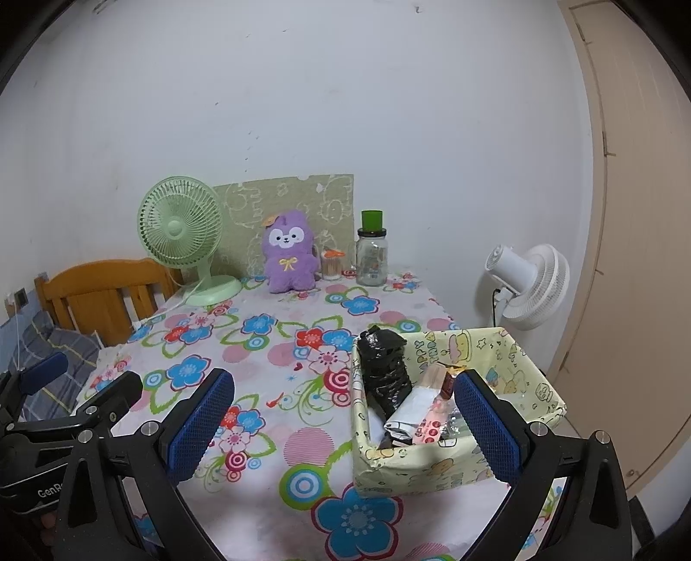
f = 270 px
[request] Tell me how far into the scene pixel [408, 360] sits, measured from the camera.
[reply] About 30.1 cm
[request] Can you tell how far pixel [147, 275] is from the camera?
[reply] About 68.9 cm
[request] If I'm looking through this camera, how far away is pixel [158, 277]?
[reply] About 69.6 cm
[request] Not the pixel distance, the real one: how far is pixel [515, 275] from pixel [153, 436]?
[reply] About 82.7 cm
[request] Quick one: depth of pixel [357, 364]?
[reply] About 25.2 cm
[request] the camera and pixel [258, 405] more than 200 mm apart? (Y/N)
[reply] Y
